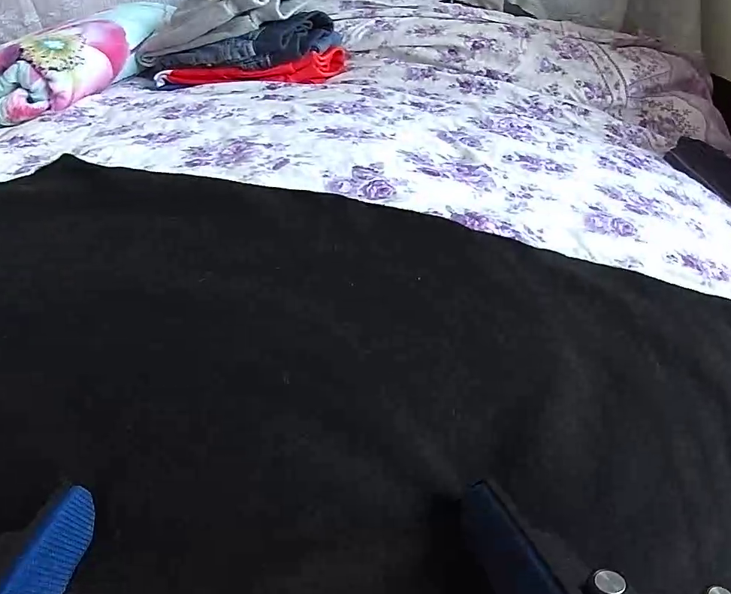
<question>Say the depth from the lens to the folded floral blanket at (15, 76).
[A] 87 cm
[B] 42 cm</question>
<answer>B</answer>
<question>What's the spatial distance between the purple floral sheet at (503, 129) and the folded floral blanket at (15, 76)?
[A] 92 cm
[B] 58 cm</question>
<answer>B</answer>
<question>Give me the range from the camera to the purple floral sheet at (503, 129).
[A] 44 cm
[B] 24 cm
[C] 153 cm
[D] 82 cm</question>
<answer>A</answer>
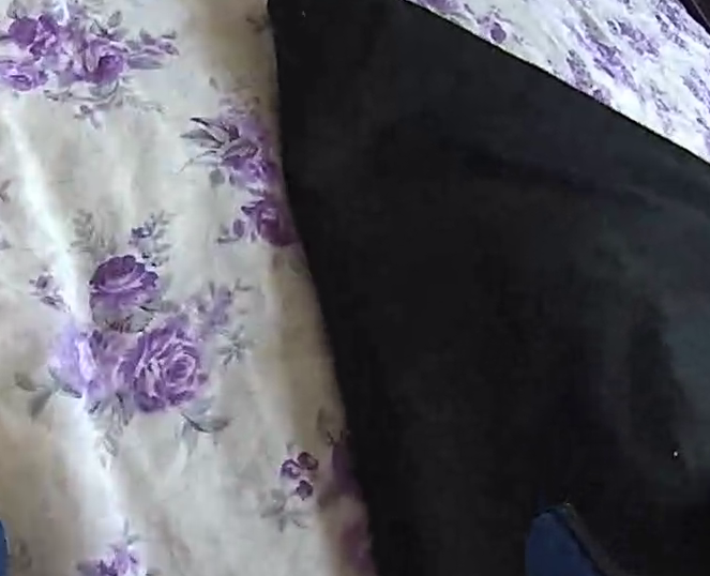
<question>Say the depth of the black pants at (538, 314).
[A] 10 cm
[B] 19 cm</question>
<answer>B</answer>
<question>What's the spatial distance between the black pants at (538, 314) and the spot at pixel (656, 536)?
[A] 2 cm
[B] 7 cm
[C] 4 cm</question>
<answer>B</answer>
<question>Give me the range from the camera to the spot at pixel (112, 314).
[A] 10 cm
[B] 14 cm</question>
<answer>B</answer>
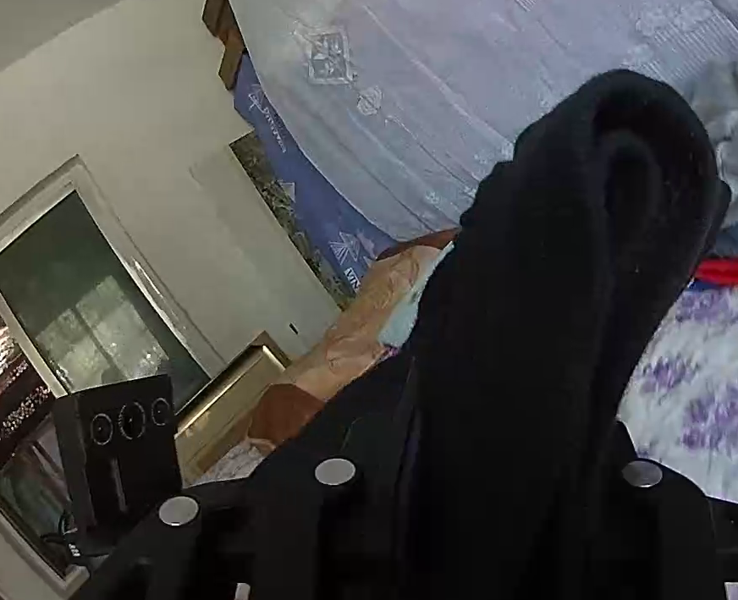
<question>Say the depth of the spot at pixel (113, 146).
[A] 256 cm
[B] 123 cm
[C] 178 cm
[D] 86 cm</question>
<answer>C</answer>
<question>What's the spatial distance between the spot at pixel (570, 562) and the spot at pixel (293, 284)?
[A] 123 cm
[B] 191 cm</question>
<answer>B</answer>
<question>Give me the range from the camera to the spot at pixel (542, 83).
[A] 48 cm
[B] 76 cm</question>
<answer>B</answer>
